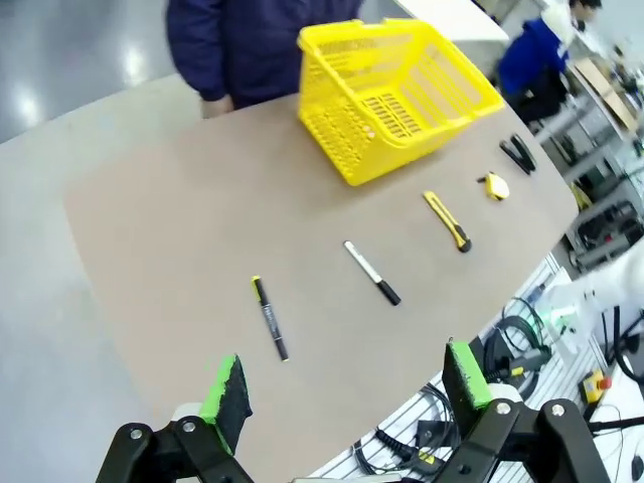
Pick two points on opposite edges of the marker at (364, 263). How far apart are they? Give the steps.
Actual size ≈ 13.7 cm
Endpoints: (345, 241), (398, 303)
Size in pixels = sqrt((398 - 345)^2 + (303 - 241)^2) = 82 px
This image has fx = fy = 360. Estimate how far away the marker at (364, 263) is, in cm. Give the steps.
Distance = focal length * actual size / size in pixels = 360 * 13.7 / 82 = 60.1 cm
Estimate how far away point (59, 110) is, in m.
1.446
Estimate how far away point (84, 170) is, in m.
1.385
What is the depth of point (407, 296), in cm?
61.6
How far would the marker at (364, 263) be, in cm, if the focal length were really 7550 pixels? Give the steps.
Distance = focal length * actual size / size in pixels = 7550 * 13.7 / 82 = 1261.4 cm
